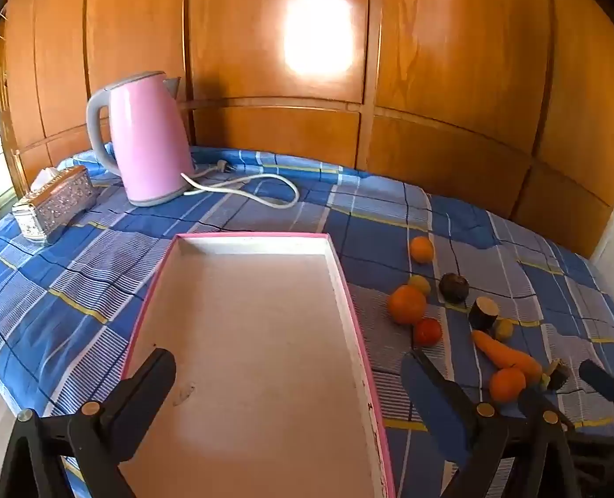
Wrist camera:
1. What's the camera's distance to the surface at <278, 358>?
The depth is 219 millimetres.
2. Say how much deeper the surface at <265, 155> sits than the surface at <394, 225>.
That's about 131 millimetres.
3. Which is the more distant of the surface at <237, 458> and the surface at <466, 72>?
The surface at <466, 72>, I'd say.
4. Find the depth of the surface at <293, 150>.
Close to 551 millimetres.
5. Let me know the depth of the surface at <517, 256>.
About 395 millimetres from the camera.
